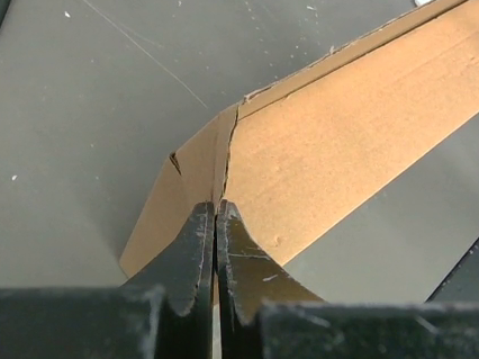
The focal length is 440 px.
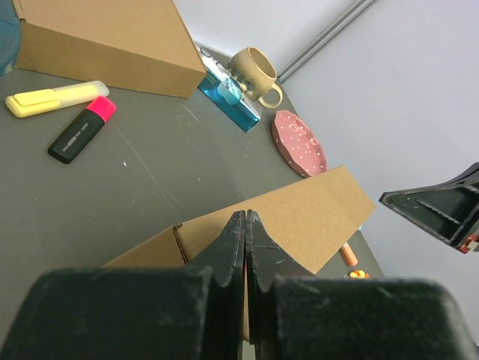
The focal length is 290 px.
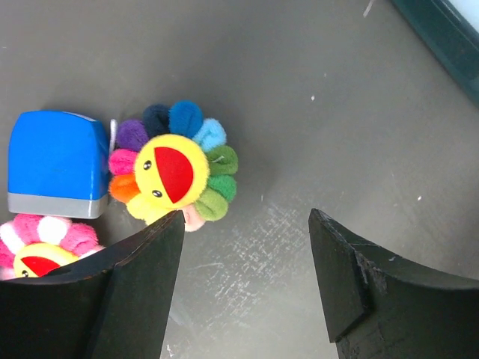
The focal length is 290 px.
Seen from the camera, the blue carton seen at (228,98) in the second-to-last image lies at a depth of 0.563 metres.
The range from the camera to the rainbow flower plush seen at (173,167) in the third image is 0.153 metres.
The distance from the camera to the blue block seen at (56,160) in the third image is 0.142 metres.
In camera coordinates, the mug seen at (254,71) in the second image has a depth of 0.575 metres.
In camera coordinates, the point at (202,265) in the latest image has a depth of 0.188 metres.
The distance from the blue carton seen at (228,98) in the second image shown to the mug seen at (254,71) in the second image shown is 0.077 metres.
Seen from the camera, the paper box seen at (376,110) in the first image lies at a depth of 0.214 metres.
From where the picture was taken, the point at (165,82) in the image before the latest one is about 0.449 metres away.
